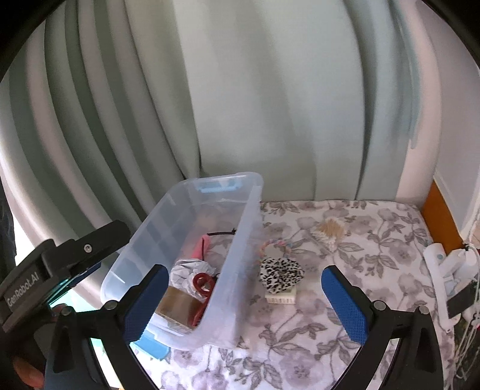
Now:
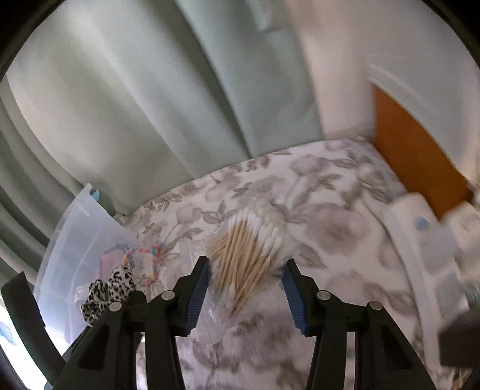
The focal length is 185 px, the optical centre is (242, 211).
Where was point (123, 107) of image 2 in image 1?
[299, 129]
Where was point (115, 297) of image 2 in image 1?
[300, 269]
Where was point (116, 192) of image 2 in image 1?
hidden
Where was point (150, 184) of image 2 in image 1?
[276, 190]
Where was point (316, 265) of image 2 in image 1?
[394, 267]
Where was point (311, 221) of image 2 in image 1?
[391, 246]
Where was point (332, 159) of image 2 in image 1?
[400, 215]
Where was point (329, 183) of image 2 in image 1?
[399, 229]
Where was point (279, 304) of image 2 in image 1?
[379, 285]
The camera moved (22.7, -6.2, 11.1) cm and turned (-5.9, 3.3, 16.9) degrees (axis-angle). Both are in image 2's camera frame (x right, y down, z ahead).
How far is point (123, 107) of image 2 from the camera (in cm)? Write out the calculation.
Match in image 1: (299, 129)
Lens distortion: too large to triangulate
Depth ~ 21.1 cm
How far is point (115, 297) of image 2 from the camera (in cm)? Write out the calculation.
Match in image 1: (300, 269)
Lens distortion: too large to triangulate
Depth ~ 15.1 cm
